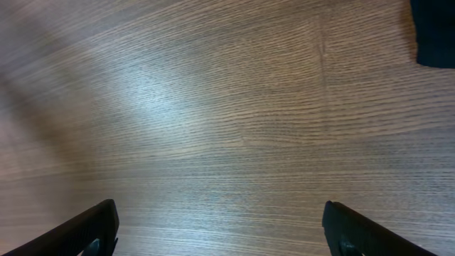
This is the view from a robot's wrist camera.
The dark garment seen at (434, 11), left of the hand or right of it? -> right
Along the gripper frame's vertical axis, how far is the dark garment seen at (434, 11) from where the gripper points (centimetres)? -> up by 7.8 centimetres
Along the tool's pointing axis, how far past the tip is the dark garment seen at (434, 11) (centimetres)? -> 10.0 centimetres
